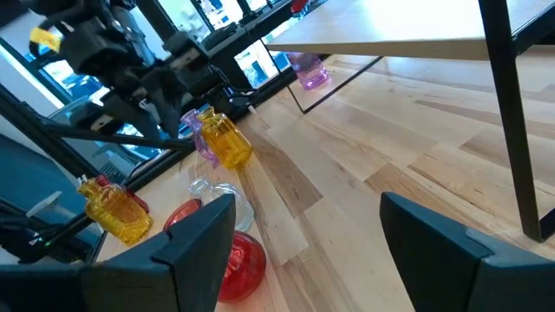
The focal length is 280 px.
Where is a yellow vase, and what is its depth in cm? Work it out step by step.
Position in the image: (228, 143)
Opposite edges: (201, 112), (243, 162)
Apparent size = √((243 - 201)² + (162 - 112)²) = 65 px
Physical size ≈ 11.5 cm
Distance from the camera = focal length × physical size / apparent size = 280 × 11.5 / 65 = 49.5 cm
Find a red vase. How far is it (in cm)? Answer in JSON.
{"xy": [245, 269], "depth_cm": 26.5}
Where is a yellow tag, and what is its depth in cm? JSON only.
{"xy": [45, 38], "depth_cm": 30.8}
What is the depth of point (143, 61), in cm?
34.0
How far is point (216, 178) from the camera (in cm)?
52.8
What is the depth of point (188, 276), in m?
0.065
